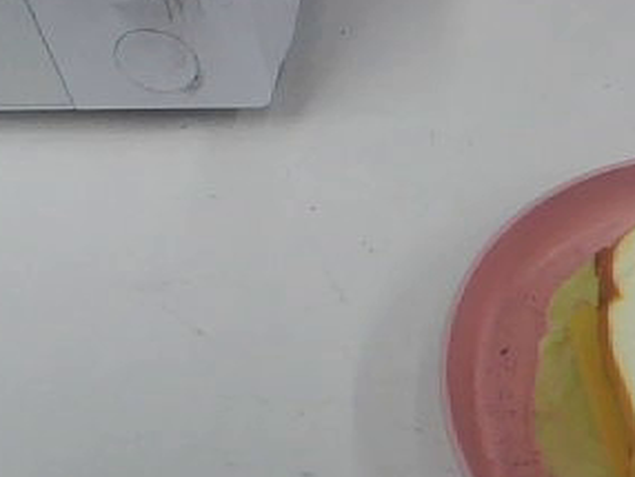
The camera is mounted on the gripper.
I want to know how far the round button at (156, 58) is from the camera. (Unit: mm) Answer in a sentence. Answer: Relative to the camera, the round button at (156, 58) sits at a depth of 489mm.
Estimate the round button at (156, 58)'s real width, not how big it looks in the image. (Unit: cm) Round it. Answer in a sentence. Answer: The round button at (156, 58) is roughly 4cm across.
